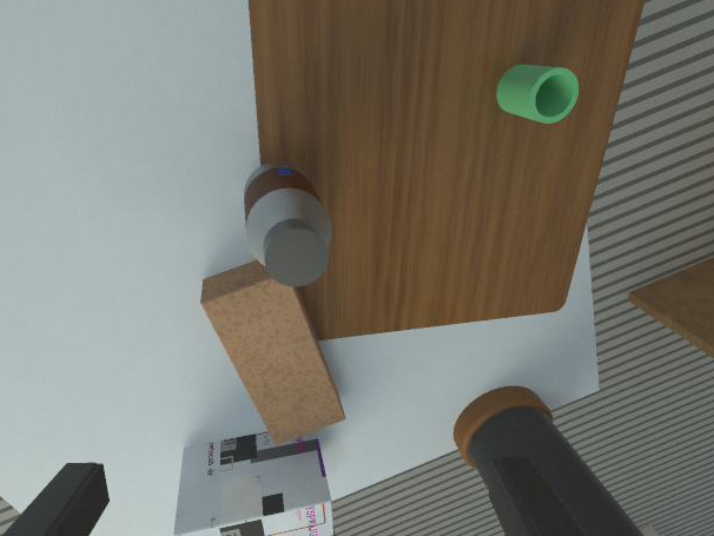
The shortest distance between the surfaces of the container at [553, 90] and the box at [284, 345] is 6.7 inches.
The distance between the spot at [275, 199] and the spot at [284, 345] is 4.7 inches.
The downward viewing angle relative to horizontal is 59 degrees.
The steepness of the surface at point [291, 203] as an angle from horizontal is 63 degrees.
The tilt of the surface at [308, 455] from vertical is 0 degrees.
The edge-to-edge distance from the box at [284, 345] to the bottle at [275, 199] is 0.7 inches.
